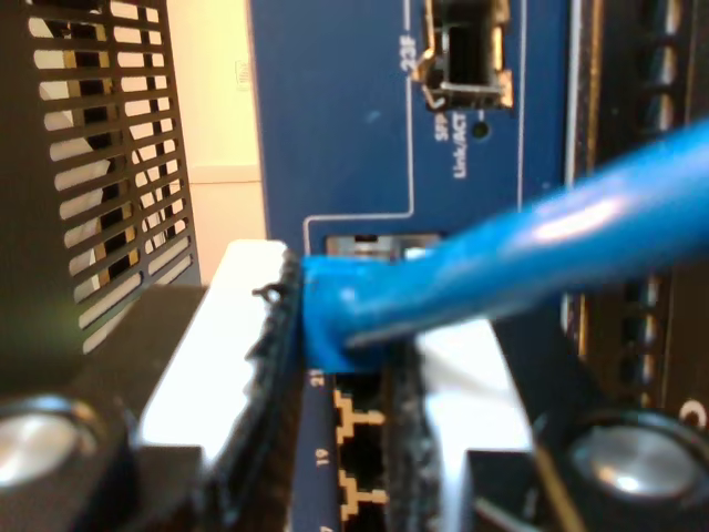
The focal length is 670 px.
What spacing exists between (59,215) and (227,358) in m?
0.28

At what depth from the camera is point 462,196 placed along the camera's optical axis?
0.10m

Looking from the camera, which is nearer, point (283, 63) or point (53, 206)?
point (283, 63)

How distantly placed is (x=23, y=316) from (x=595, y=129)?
272 mm

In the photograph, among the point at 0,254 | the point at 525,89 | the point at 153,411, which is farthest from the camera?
the point at 0,254

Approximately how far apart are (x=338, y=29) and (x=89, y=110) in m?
0.29

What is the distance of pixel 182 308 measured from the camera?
0.09 meters

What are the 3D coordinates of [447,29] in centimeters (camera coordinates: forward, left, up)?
(9.2, -1.1, 3.2)

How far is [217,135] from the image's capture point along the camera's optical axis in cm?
223.5

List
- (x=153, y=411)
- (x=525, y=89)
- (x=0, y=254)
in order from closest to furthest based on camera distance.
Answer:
(x=153, y=411) → (x=525, y=89) → (x=0, y=254)

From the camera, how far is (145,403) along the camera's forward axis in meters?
0.07

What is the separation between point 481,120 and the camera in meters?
0.10

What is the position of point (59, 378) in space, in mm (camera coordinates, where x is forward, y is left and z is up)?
(317, 141, -53)

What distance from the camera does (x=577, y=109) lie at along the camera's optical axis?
0.09 metres

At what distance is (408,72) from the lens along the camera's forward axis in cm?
9.4

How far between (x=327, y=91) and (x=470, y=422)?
0.169 ft

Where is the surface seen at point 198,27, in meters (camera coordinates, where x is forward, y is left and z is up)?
(2.126, 0.512, 0.740)

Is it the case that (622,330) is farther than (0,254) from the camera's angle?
No

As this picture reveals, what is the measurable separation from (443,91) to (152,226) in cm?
35.9

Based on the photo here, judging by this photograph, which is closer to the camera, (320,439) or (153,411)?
(153,411)

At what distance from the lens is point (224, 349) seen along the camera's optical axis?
0.255 ft

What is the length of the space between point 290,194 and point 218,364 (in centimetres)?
3.3

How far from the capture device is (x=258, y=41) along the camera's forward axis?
94 millimetres
